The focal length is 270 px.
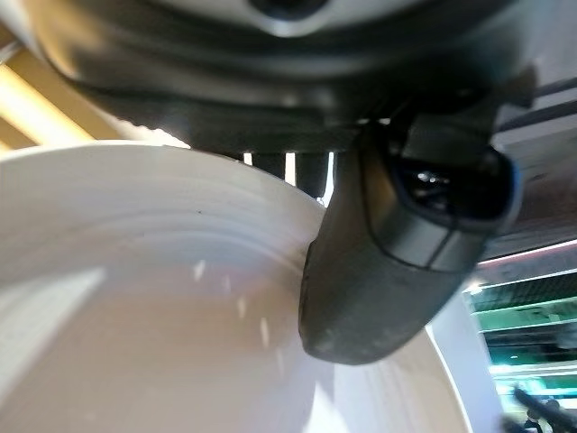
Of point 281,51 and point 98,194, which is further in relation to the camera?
point 98,194

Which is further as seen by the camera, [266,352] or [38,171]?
[266,352]

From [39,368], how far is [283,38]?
0.365 feet

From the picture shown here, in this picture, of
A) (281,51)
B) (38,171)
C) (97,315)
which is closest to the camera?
(281,51)

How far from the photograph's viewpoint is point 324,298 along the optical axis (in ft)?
0.224

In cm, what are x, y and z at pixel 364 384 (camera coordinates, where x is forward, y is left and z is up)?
(9.5, -2.2, -5.4)

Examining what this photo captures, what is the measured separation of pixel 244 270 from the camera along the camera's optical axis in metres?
0.104

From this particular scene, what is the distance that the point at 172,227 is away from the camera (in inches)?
3.79

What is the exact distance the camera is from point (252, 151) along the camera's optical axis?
0.241 ft

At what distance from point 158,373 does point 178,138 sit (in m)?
0.083

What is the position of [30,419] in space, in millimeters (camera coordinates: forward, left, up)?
(77, 79, -56)

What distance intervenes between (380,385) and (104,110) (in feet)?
0.365

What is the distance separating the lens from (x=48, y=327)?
8.5 cm

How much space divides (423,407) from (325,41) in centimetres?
10.8

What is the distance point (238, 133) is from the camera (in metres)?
0.066

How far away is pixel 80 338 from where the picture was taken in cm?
9.2

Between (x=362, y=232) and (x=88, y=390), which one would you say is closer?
(x=362, y=232)

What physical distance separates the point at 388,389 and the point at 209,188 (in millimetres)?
89

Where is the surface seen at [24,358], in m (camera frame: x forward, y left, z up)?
(0.079, 0.081, -0.038)

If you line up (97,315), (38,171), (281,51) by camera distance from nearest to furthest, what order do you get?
(281,51), (38,171), (97,315)

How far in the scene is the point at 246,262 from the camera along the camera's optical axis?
0.102 metres

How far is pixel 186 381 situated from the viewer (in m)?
0.099

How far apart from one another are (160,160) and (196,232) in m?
0.028
